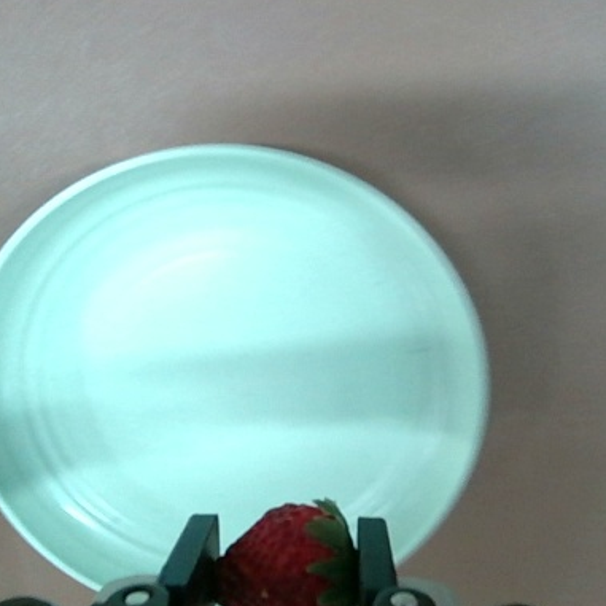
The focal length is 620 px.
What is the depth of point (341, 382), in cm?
25.7
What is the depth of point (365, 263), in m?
0.238
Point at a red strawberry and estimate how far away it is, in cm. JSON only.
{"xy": [290, 573], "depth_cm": 13.3}
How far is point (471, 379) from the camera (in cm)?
24.4
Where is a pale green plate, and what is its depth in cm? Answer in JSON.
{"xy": [218, 330], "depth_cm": 24.6}
